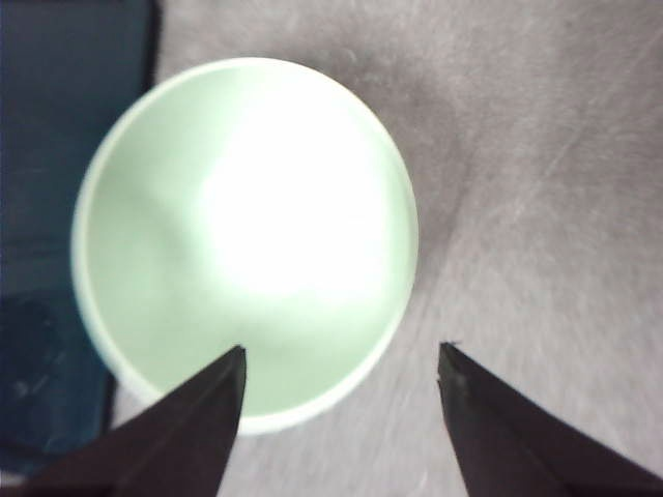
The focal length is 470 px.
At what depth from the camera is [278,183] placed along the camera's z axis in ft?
0.75

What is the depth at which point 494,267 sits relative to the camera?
0.680 feet

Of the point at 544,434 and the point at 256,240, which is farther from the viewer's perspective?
the point at 256,240

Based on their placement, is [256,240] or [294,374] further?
[256,240]

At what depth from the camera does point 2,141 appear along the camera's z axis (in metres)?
0.26

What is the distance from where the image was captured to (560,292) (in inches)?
7.92

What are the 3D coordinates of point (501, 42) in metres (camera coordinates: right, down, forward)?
(0.072, -0.091, 0.210)

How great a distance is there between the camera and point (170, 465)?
75 millimetres

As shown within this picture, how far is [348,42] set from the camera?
22.5 centimetres

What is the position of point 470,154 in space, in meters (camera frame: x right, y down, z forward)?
(0.059, -0.042, 0.211)

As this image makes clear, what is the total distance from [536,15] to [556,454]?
0.20 m

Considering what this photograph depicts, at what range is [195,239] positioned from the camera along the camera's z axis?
0.785ft

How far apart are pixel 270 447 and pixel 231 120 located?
154 mm

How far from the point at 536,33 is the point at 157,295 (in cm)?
20.7

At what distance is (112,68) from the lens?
247 millimetres

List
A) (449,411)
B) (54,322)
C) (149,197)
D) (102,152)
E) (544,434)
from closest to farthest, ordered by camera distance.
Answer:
(544,434), (449,411), (102,152), (149,197), (54,322)

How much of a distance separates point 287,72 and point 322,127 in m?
0.03

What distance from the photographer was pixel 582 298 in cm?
19.9

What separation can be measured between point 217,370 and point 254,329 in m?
0.12

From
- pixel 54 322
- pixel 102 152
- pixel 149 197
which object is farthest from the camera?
pixel 54 322

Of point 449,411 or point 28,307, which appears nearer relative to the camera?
point 449,411

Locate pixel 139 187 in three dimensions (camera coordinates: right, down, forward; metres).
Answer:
(-0.089, -0.026, 0.208)

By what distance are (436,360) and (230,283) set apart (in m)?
0.14
